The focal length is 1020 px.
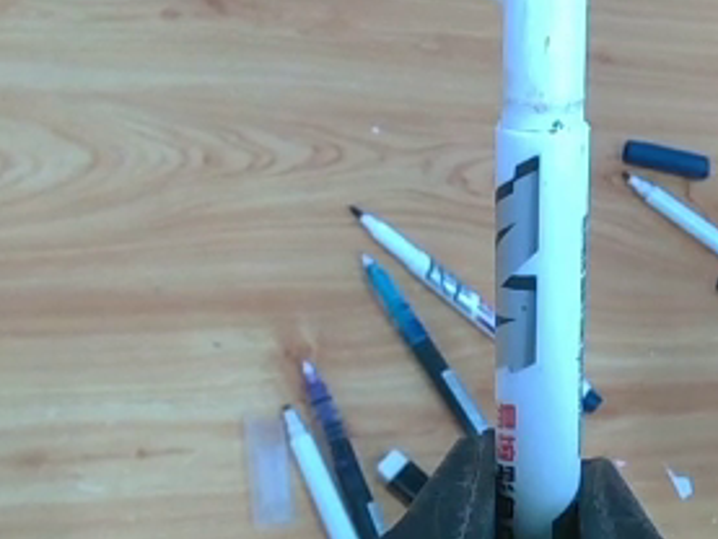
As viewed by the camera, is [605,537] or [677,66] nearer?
[605,537]

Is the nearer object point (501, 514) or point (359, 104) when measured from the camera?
point (501, 514)

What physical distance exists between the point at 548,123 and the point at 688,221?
382 mm

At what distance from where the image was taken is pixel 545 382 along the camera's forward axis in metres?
0.111

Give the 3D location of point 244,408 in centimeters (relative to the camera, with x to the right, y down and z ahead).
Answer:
(-4.3, 5.5, 40.7)

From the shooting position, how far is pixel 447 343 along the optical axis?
428 mm

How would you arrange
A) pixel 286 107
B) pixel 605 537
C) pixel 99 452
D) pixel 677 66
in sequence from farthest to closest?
pixel 677 66, pixel 286 107, pixel 99 452, pixel 605 537

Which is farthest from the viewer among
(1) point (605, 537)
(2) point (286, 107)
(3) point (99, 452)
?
(2) point (286, 107)

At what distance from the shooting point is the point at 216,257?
43.2cm

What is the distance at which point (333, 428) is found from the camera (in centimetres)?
40.1

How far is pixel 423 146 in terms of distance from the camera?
46.7 centimetres

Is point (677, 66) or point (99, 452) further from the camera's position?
point (677, 66)

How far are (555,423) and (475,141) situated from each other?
0.368 m

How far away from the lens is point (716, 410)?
1.408 ft

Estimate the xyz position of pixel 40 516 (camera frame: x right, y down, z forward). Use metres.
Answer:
(-0.113, 0.090, 0.382)

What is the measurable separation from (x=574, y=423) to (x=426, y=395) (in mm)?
305

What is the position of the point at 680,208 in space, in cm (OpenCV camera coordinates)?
(15.0, -2.9, 46.1)

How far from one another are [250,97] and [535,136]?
37.3 centimetres

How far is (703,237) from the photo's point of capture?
45.8cm

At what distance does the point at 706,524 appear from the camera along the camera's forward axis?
0.407 metres

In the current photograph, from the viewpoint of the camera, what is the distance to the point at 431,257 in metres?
0.439

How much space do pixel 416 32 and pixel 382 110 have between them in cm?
4.8

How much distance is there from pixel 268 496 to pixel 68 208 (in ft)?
0.466
